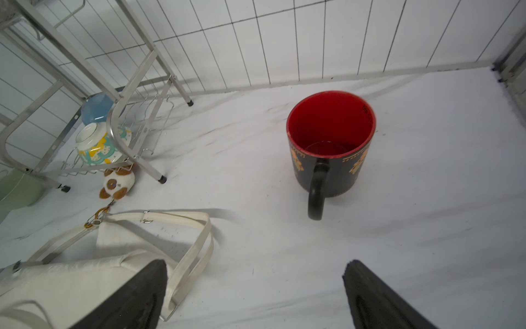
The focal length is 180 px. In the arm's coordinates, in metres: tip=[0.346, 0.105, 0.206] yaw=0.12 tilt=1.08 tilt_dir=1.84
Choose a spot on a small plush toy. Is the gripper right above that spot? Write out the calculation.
Small plush toy: pixel (119, 178)
Spot straight below the gripper: (293, 287)
Offset right in the image ≈ -0.351 m
Offset up in the image ≈ 0.185 m
Image right, in the arm's axes = (cos(yaw), sin(yaw)) = (cos(0.12), sin(0.12)) = (0.993, 0.120)
Image up, in the arm's axes = (-sin(yaw), cos(yaw)) = (-0.120, 0.993)
Move = offset right · image right + offset up · image up = -0.351 · (0.993, 0.120) + 0.185 · (-0.120, 0.993) = (-0.371, 0.142) m
Goal = tip + move = (0.346, 0.105) + (-0.371, 0.142) = (-0.025, 0.247) m
Length of the move = √((-0.371)² + 0.142²) = 0.397 m
Lined up (within 0.02 m)? 0.397 ≥ 0.02, so no
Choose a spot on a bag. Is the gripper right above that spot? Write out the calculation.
Bag: pixel (50, 295)
Spot straight below the gripper: (293, 287)
Offset right in the image ≈ -0.358 m
Offset up in the image ≈ -0.012 m
Image right, in the arm's axes = (cos(yaw), sin(yaw)) = (cos(0.12), sin(0.12)) = (0.993, 0.120)
Image up, in the arm's axes = (-sin(yaw), cos(yaw)) = (-0.120, 0.993)
Move = offset right · image right + offset up · image up = -0.358 · (0.993, 0.120) + (-0.012) · (-0.120, 0.993) = (-0.354, -0.055) m
Goal = tip + move = (0.346, 0.105) + (-0.354, -0.055) = (-0.008, 0.050) m
Length of the move = √((-0.354)² + (-0.055)²) = 0.358 m
Lined up (within 0.02 m)? 0.358 ≥ 0.02, so no
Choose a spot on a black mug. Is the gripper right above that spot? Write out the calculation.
Black mug: pixel (331, 121)
Spot straight below the gripper: (293, 287)
Offset right in the image ≈ 0.084 m
Offset up in the image ≈ 0.192 m
Image right, in the arm's axes = (cos(yaw), sin(yaw)) = (cos(0.12), sin(0.12)) = (0.993, 0.120)
Image up, in the arm's axes = (-sin(yaw), cos(yaw)) = (-0.120, 0.993)
Move = offset right · image right + offset up · image up = 0.084 · (0.993, 0.120) + 0.192 · (-0.120, 0.993) = (0.060, 0.201) m
Goal = tip + move = (0.346, 0.105) + (0.060, 0.201) = (0.406, 0.306) m
Length of the move = √(0.060² + 0.201²) = 0.210 m
Lined up (within 0.02 m)? 0.210 ≥ 0.02, so no
